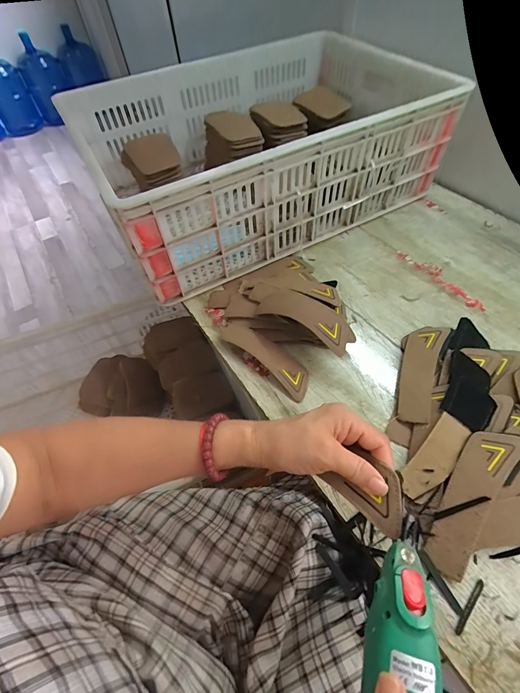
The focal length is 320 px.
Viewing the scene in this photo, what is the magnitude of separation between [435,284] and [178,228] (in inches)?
16.56

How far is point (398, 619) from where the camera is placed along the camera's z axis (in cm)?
20.2

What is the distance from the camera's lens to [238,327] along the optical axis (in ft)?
1.620

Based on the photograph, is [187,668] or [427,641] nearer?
[427,641]

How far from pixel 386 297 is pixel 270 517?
37.3cm

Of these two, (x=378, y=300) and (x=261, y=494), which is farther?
(x=378, y=300)

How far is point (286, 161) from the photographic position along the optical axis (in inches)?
17.89

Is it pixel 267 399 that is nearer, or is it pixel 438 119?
pixel 267 399

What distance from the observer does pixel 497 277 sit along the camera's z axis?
545 mm

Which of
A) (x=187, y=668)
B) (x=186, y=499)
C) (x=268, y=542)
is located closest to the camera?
(x=187, y=668)

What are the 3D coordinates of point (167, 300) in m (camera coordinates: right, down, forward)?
(-0.150, -0.075, 0.524)

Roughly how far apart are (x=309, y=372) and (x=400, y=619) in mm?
283

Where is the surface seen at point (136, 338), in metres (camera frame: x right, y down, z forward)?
(-0.328, -0.020, 0.858)

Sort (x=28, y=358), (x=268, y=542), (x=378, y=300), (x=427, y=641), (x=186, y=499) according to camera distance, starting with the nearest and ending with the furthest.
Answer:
(x=427, y=641) → (x=268, y=542) → (x=186, y=499) → (x=378, y=300) → (x=28, y=358)

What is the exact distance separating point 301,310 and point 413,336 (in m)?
0.169

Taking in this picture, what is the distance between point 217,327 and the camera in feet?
1.667

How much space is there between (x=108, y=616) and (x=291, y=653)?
0.177 m

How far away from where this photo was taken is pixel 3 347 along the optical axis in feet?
2.297

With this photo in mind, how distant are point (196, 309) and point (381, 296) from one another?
30.5 centimetres

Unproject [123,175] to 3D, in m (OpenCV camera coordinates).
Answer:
(-0.316, -0.397, 0.747)

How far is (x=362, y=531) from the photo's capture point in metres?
0.336

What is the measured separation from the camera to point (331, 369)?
1.497 feet

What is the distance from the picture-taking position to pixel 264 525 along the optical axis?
35.6 centimetres
